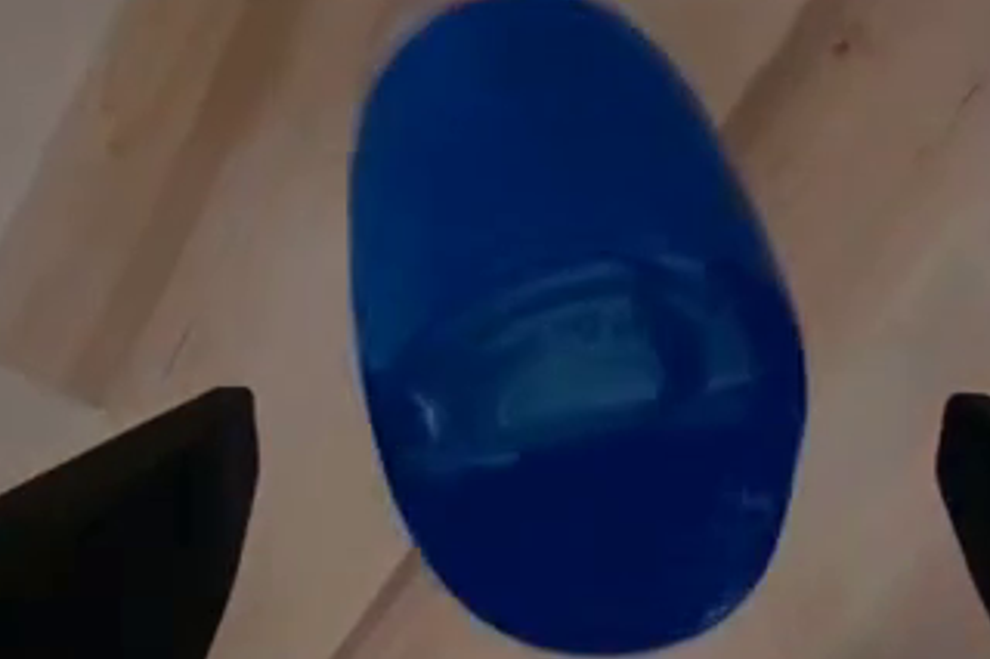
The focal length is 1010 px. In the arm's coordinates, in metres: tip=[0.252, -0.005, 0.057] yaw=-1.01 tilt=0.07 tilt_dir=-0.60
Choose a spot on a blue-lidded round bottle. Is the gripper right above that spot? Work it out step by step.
Blue-lidded round bottle: pixel (576, 369)
Going straight down, the gripper lands at: (619, 446)
Error right in the image ≈ -0.007 m
Error up in the image ≈ 0.019 m
Image right, in the arm's axes = (cos(yaw), sin(yaw)) = (cos(-1.01), sin(-1.01)) = (0.532, -0.847)
Image up, in the arm's axes = (-sin(yaw), cos(yaw)) = (0.847, 0.532)
Move = error right × image right + error up × image up = -0.007 × (0.532, -0.847) + 0.019 × (0.847, 0.532) = (0.012, 0.016) m
Goal = tip + move = (0.252, -0.005) + (0.012, 0.016) = (0.264, 0.011) m
Length of the move = √(0.012² + 0.016²) = 0.02000 m
Lined up (within 0.02 m)? 0.02000 ≥ 0.02, so no
